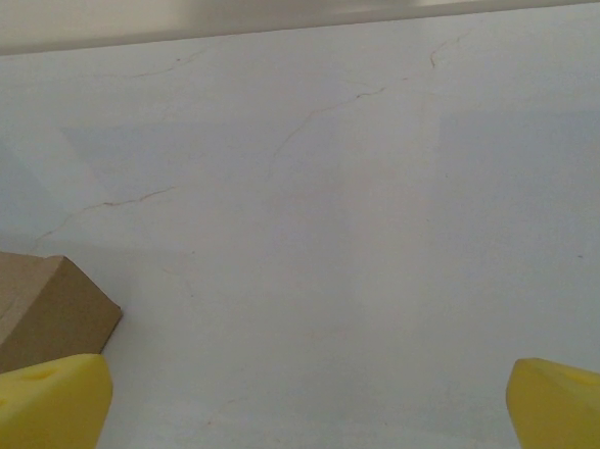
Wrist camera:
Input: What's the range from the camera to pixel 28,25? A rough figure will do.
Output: 19 inches
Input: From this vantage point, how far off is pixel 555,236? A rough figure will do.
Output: 8 inches
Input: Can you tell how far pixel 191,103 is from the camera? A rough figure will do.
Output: 13 inches
